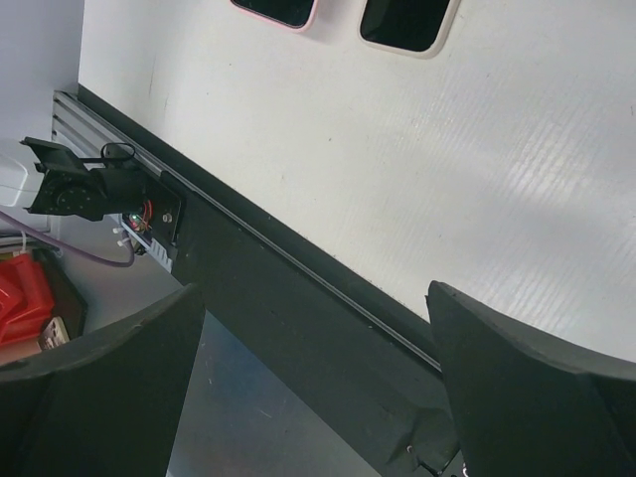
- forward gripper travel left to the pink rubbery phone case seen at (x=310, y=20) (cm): 26.6
